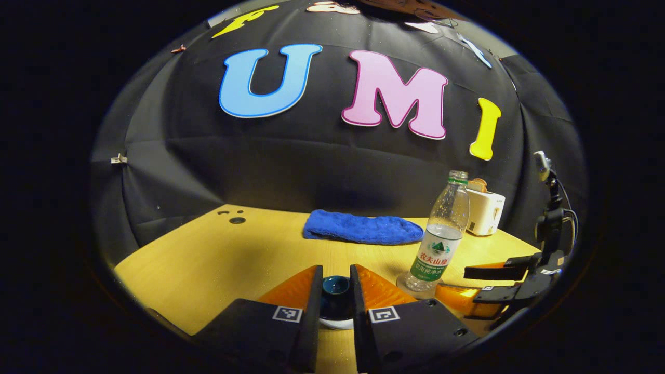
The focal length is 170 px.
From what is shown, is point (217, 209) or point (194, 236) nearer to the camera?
point (194, 236)

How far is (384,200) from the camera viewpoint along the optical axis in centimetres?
53.1

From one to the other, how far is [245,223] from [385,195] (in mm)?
458

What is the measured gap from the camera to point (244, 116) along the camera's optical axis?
15.08 inches

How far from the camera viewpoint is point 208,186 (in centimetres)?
51.6

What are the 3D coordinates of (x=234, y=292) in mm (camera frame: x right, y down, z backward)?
(-157, 188, -181)

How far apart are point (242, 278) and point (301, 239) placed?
20.3cm

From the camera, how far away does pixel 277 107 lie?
386mm

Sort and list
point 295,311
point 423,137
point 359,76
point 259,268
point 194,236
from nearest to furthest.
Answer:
point 295,311
point 259,268
point 194,236
point 359,76
point 423,137

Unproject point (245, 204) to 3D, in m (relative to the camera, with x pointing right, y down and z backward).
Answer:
(-0.327, 0.065, -0.570)

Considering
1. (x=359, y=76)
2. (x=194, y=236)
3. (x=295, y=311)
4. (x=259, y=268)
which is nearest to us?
(x=295, y=311)

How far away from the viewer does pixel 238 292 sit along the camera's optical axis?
186mm

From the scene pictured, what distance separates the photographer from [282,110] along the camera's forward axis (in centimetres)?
39.2

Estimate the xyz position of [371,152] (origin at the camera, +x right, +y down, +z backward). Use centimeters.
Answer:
(11.2, -12.0, -45.7)

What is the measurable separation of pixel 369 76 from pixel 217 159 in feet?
1.83

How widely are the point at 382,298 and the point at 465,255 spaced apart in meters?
0.39

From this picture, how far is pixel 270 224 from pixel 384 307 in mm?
464

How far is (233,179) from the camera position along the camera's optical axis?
19.86 inches

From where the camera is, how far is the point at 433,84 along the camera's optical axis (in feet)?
1.15

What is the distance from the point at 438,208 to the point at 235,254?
0.39m

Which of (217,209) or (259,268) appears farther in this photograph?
(217,209)

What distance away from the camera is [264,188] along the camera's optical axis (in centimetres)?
52.7

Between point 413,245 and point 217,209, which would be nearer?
point 413,245
